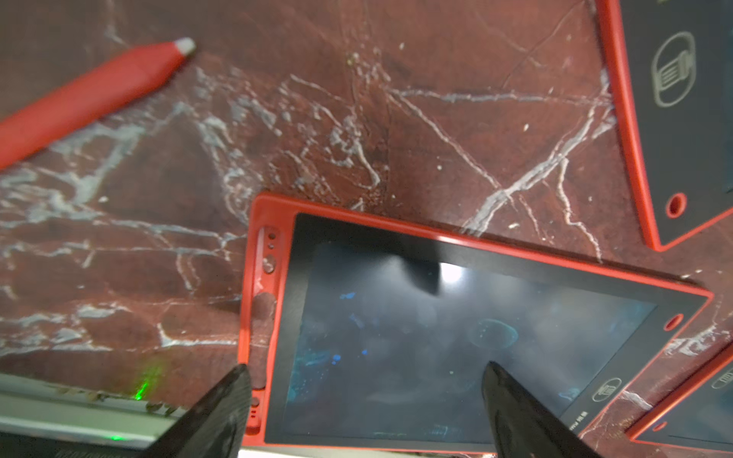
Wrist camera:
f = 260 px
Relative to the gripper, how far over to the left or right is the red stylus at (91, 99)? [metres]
Left by 0.08 m.
